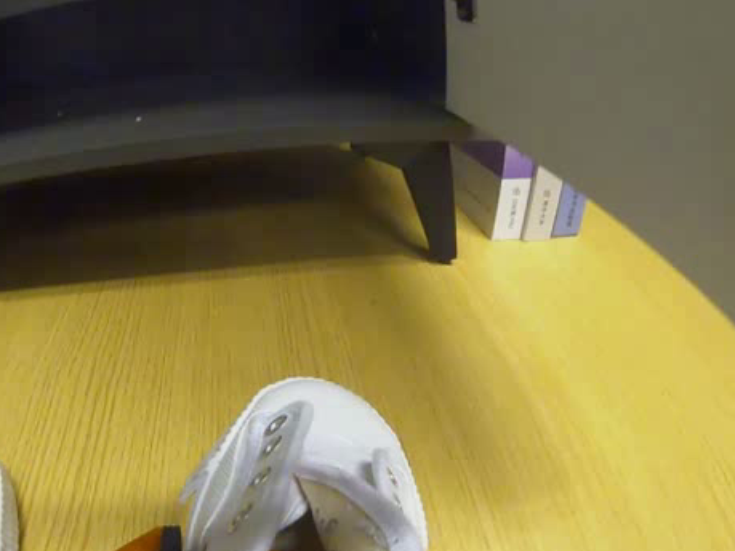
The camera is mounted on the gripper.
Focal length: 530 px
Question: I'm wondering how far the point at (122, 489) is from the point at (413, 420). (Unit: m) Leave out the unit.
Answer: 0.158

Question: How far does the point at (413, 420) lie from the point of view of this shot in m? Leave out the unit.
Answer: 0.270

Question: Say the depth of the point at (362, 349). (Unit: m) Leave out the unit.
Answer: 0.314

